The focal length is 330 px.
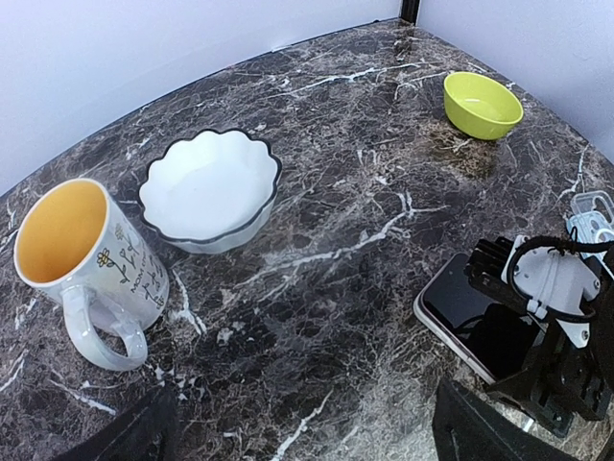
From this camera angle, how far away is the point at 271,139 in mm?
383

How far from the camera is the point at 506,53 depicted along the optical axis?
19.92 inches

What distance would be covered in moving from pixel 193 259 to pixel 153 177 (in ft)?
0.313

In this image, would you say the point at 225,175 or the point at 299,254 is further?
the point at 225,175

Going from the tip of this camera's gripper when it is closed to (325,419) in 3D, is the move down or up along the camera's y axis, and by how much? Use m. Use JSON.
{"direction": "down", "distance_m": 0.089}

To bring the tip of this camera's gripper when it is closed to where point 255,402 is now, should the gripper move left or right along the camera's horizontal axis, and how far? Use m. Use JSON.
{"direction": "left", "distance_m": 0.036}

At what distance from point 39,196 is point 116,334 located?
0.270m

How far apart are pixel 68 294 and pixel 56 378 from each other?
15.4 cm

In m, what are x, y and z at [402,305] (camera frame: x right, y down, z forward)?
(0.089, 0.064, 0.270)

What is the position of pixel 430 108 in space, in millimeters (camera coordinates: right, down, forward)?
(184, -173, 415)

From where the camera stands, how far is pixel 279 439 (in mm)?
216

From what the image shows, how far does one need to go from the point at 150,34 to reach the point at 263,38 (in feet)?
0.662

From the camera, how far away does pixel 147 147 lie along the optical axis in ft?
1.275

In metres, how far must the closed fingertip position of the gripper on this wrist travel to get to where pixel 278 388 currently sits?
0.162

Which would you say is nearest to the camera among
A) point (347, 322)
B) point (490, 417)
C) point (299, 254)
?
point (490, 417)

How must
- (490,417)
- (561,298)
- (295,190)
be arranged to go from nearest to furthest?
(490,417) < (561,298) < (295,190)

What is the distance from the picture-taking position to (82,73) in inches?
14.36

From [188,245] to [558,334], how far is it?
0.285 metres

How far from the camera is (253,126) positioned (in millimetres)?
398

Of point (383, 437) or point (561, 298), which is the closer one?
point (561, 298)

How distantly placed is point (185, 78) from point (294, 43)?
0.710 feet

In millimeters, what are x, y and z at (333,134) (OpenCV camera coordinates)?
(41, -117, 385)

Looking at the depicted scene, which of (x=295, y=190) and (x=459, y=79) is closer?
(x=295, y=190)

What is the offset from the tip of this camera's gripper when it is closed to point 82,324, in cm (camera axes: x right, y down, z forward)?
(-13.0, 0.0, 6.8)

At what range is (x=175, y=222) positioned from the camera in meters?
0.310

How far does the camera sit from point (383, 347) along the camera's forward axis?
0.252m

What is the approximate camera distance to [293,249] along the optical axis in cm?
30.3
